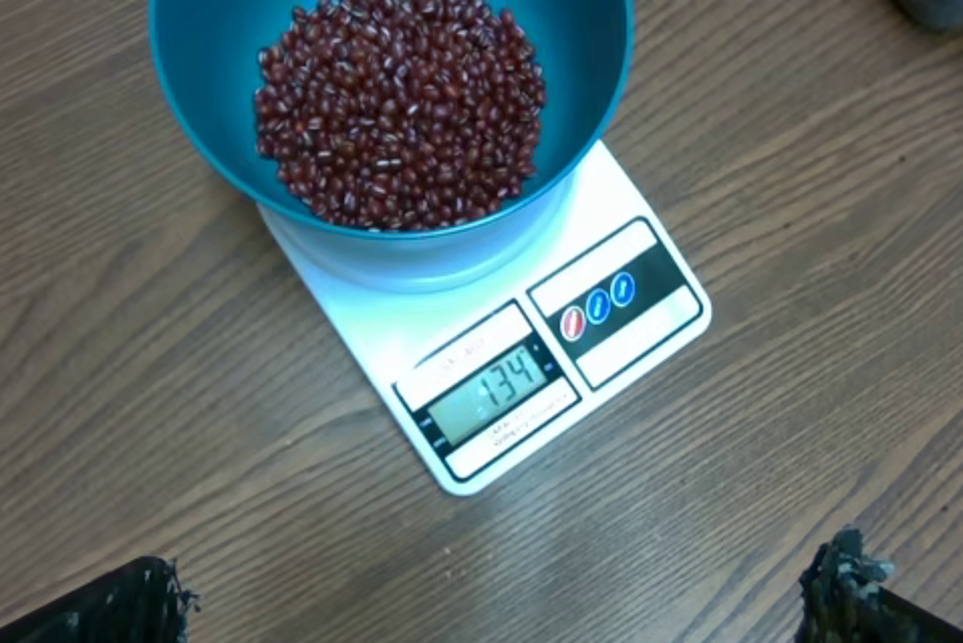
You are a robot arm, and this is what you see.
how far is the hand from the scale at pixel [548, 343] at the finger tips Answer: The scale at pixel [548, 343] is 0.207 m away.
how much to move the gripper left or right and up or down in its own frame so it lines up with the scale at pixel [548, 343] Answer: In the tool frame, pointing the fingers straight at the scale at pixel [548, 343] calls for a shift of 0.022 m right and 0.050 m down.
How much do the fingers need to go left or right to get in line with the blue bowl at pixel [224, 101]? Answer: Roughly 0.107 m left for the blue bowl at pixel [224, 101].
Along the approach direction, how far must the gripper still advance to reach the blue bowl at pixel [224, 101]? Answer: Roughly 0.202 m.
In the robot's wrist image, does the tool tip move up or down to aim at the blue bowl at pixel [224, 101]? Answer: Head up to aim at the blue bowl at pixel [224, 101].
